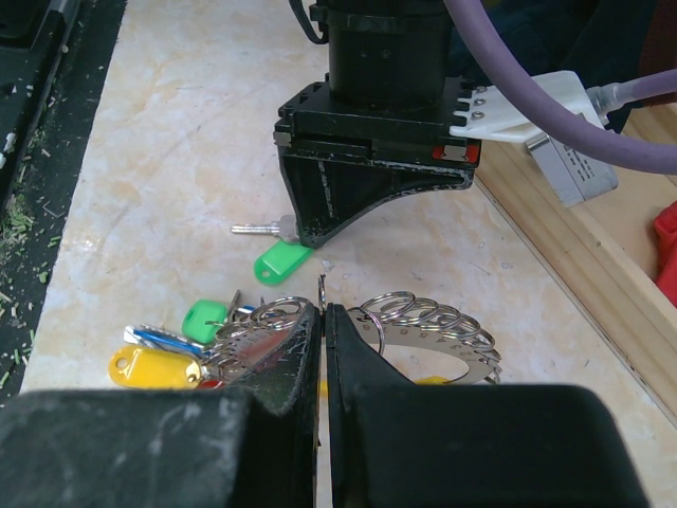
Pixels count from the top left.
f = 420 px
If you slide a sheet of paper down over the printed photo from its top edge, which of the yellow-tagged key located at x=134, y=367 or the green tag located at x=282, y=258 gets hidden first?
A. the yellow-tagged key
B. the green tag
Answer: B.
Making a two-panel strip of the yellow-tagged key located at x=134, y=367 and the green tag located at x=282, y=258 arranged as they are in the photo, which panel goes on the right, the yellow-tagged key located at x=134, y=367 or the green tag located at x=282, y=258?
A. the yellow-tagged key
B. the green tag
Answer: B.
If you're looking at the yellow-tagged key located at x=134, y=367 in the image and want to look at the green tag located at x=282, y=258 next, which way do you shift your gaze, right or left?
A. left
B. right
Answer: B.
